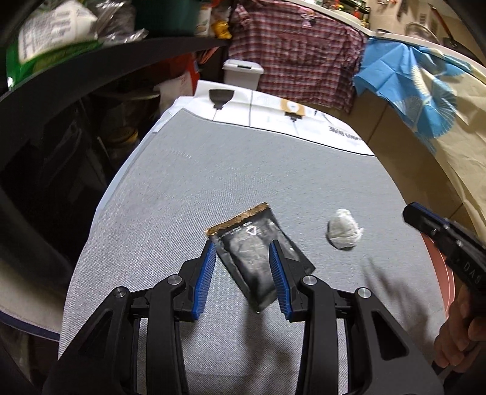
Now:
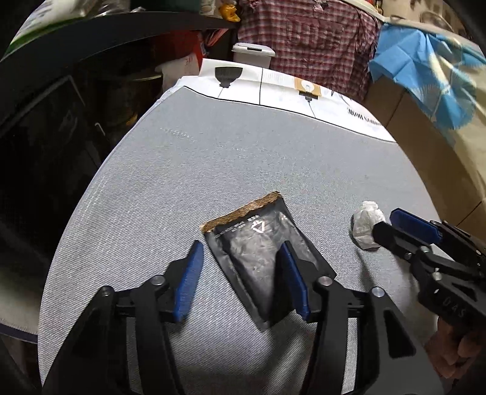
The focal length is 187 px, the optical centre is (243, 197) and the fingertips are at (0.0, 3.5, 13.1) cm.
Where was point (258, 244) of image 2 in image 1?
[252, 243]
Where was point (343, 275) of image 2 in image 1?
[321, 268]
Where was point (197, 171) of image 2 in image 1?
[199, 187]
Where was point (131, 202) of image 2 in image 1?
[147, 212]
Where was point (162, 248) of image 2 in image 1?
[175, 249]
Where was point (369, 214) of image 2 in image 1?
[340, 219]
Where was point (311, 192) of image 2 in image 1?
[293, 203]
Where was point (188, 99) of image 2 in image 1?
[186, 121]
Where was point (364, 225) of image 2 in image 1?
[337, 228]
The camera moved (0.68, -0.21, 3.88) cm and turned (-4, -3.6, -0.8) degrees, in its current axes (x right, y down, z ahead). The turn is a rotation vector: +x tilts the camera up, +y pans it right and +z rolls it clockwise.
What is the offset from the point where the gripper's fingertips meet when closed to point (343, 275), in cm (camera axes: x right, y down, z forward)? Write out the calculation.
Same point in image 1: (321, 268)
Lens distortion: too large to triangulate
Depth: about 12.4 cm
Right of the camera: about 8.0 cm
Down from the camera: about 6.1 cm
From the fingertips = (right, down, depth) - fingertips = (8.0, 6.1, 12.4) - (0.0, 3.5, 13.1) = (8.0, 2.6, -0.7) cm
If I closed now, would that point be between the fingertips? no
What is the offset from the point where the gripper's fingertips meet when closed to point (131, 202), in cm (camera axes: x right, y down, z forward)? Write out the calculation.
Same point in image 1: (147, 212)
Lens distortion: too large to triangulate
Depth: about 13.3 cm
Right of the camera: about -9.1 cm
Down from the camera: about 0.3 cm
From the fingertips = (right, down, depth) - fingertips = (-9.1, 0.3, 13.3) - (0.0, 3.5, 13.1) = (-9.1, -3.2, 0.2) cm
If I closed now, would that point be between the fingertips? no
